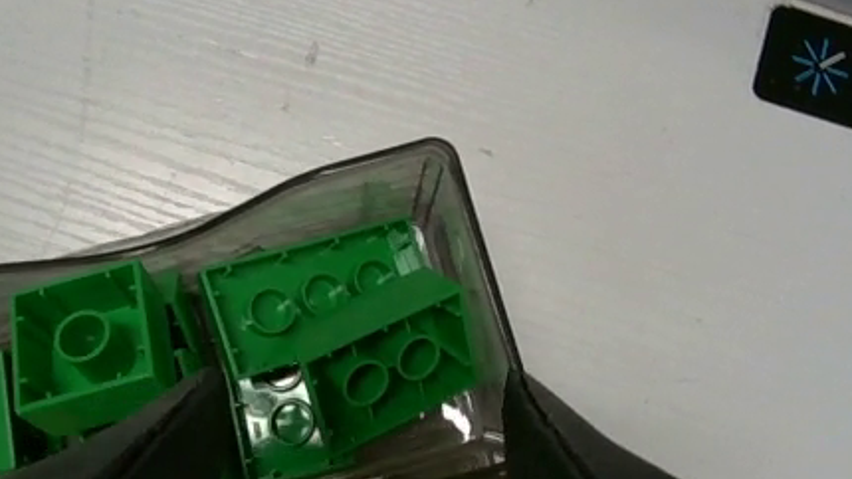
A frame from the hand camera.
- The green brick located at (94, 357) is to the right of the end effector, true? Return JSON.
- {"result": false}
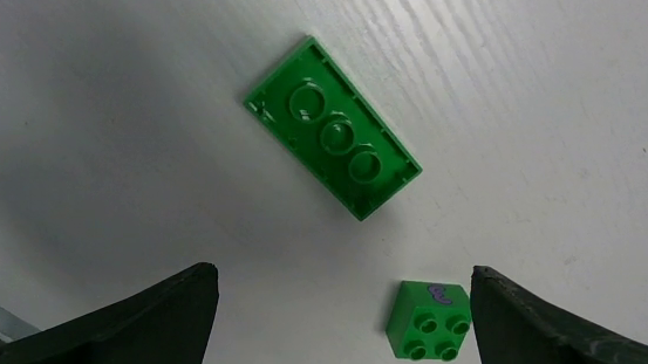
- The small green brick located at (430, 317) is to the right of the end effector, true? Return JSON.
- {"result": true}
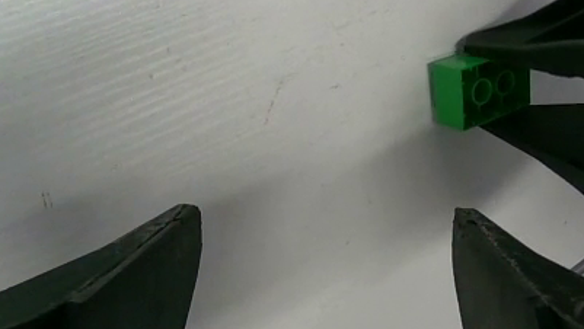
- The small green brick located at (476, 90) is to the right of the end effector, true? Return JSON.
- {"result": true}
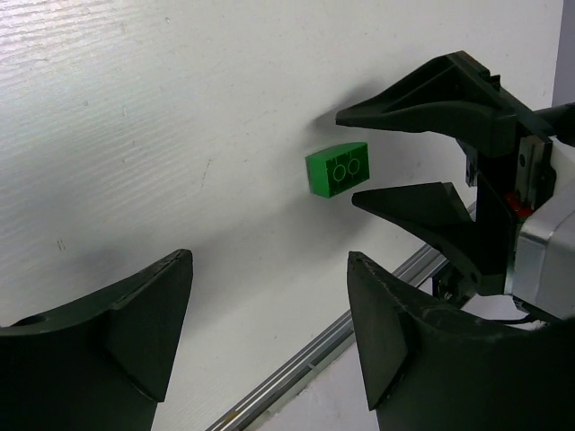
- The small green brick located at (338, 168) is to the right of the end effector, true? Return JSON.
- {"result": true}
